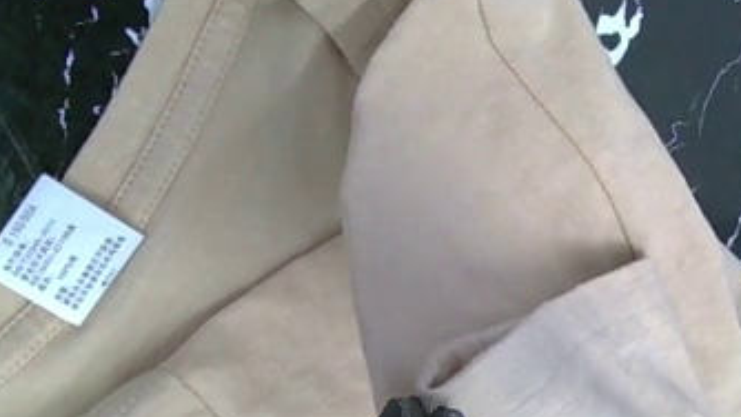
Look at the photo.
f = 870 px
Tell me the width of the white care label at 61,251 in the real world. Report lengths in inches. Reply in plain English.
Answer: In reality, the white care label at 61,251 is 1.2 inches wide.
What's the distance between the white care label at 61,251 and the cloth at 529,238, in inches? Reply in plain English.
Answer: The cloth at 529,238 lies at a distance from the white care label at 61,251 of about 5.1 inches.
what is distance of the cloth at 529,238 to the camera
Report lengths in inches. Reply in plain English.
Answer: The estimated depth of the cloth at 529,238 from the camera is 9.8 inches.
